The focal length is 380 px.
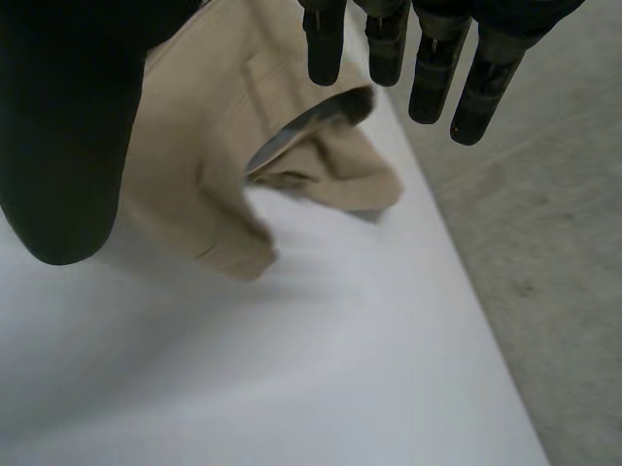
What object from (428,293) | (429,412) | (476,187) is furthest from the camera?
(476,187)

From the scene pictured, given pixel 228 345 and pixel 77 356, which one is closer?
pixel 77 356

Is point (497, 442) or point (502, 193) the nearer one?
point (497, 442)

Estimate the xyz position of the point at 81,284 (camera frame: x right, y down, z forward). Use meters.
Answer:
(-0.118, 0.029, 0.199)

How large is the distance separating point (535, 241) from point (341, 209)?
35.4 centimetres

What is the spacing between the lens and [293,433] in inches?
9.89

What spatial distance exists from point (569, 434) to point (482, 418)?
0.186 meters

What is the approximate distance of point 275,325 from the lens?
27.9 centimetres

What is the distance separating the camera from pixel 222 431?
217 millimetres

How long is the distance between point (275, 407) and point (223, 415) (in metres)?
0.041

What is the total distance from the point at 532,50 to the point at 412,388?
0.566 meters

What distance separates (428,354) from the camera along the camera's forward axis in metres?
0.417

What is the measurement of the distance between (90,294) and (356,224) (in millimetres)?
284

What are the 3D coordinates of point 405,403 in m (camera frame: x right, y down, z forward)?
(0.090, 0.160, 0.351)

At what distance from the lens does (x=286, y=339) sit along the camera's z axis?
28.1 centimetres

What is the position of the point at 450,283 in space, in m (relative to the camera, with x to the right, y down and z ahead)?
(0.212, 0.081, 0.568)

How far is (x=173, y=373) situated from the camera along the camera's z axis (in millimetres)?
211

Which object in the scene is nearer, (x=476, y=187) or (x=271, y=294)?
(x=271, y=294)

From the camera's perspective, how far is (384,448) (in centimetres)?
30.5

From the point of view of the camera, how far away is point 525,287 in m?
0.581

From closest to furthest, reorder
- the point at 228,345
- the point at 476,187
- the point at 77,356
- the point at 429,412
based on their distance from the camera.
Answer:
the point at 77,356, the point at 228,345, the point at 429,412, the point at 476,187

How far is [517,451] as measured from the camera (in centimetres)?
47.6

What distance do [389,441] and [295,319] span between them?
5.12 inches
